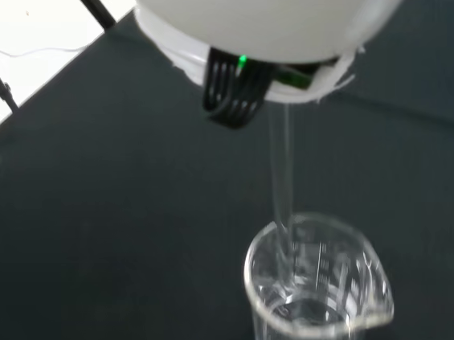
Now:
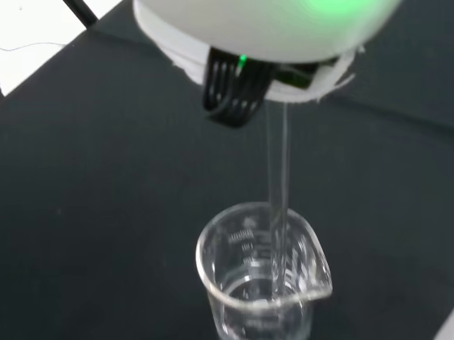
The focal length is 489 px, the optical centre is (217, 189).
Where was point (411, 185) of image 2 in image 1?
out of view
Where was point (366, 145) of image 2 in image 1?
[406, 152]
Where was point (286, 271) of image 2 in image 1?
[329, 289]
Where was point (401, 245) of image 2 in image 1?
[451, 259]
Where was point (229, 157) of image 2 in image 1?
[259, 164]
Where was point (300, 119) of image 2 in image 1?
[334, 124]
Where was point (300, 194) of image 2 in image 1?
[338, 204]
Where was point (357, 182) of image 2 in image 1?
[398, 191]
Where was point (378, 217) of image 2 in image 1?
[424, 229]
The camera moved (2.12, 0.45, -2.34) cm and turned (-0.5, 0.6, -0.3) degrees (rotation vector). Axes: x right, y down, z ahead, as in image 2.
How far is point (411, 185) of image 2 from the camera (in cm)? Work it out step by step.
Same point in image 1: out of view, so can't triangulate
Estimated depth ~ 40.1 cm
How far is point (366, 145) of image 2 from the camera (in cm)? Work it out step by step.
Same point in image 1: (406, 152)
Lens distortion: small
Without the rotation = (406, 152) rotated by (0.5, -0.6, 0.3) degrees = (400, 149)
Disparity in x = 400 - 366 = 34 px
Pixels from centre = 400 - 217 = 183 px
Depth = (focal length * move right - pixels from centre * move ahead) / disparity = (489 * 2.12 - 183 * (-2.34)) / 34 = (1036.68 - (-428.22)) / 34 = 1464.9 / 34 = 43.1 cm
